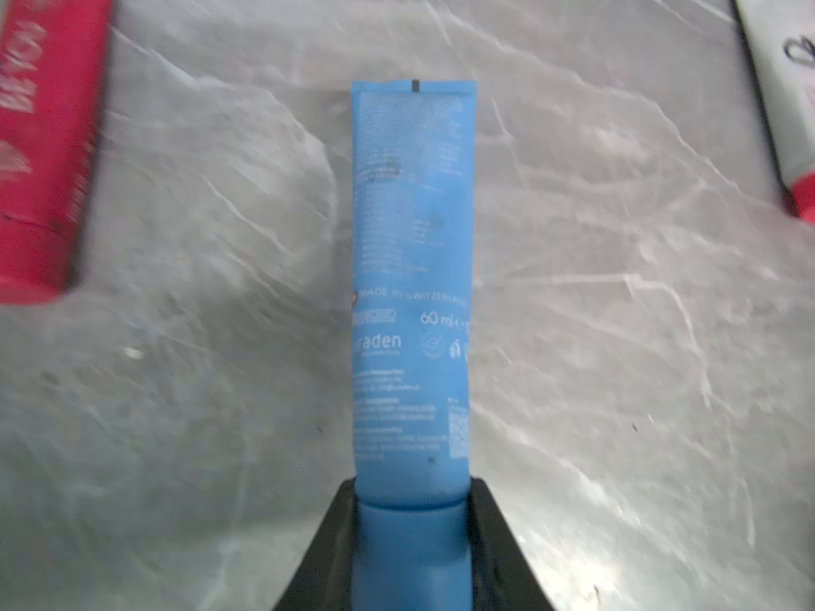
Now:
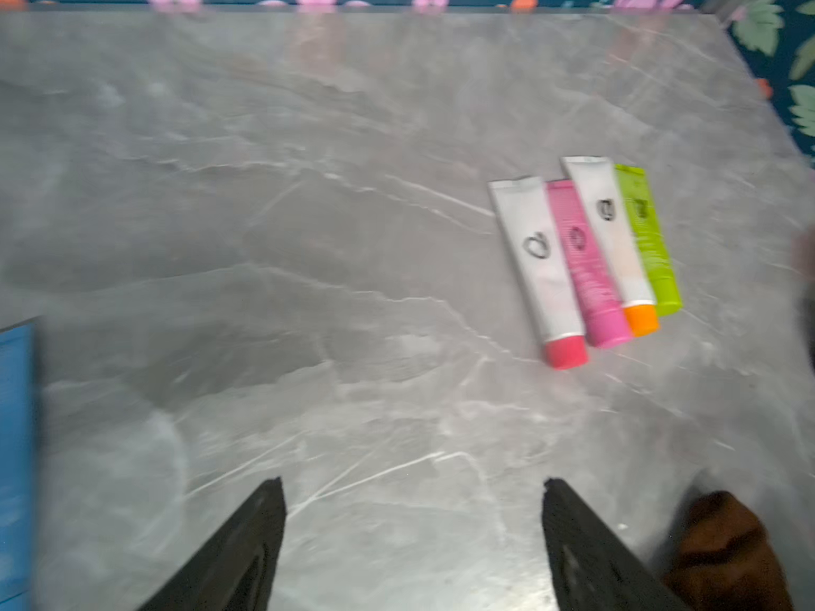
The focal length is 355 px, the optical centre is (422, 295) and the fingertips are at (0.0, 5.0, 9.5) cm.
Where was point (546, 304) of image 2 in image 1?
out of view
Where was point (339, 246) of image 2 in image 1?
[531, 9]
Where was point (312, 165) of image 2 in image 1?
out of view
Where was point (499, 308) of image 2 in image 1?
[725, 132]
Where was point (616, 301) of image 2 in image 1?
out of view
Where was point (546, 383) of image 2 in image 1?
[782, 236]
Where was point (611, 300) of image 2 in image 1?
out of view
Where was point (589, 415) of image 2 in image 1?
out of view
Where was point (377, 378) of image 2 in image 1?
[565, 170]
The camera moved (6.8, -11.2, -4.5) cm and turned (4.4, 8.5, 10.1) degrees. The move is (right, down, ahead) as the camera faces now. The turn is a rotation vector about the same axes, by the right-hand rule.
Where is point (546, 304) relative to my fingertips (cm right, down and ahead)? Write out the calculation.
Match in image 1: out of view, so can't triangulate
Depth ~ 27.2 cm
Right of the camera = (x - centre x) * depth / focal length = (546 - 422) * 27.2 / 355 = 9.5 cm
Down from the camera = (y - centre y) * depth / focal length = (304 - 295) * 27.2 / 355 = 0.7 cm
From the fingertips = (right, down, depth) - fingertips = (9.5, 0.7, 27.2) - (0.0, 5.0, 9.5) = (9.5, -4.3, 17.7) cm
Is that point where the fingertips would close? no
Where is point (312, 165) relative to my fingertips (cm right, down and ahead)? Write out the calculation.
Match in image 1: out of view, so can't triangulate
Depth ~ 28.6 cm
Right of the camera ~ -8.9 cm
Down from the camera ~ -9.8 cm
From the fingertips = (right, down, depth) - fingertips = (-8.9, -9.8, 28.6) - (0.0, 5.0, 9.5) = (-8.9, -14.8, 19.1) cm
Is that point where the fingertips would close? no
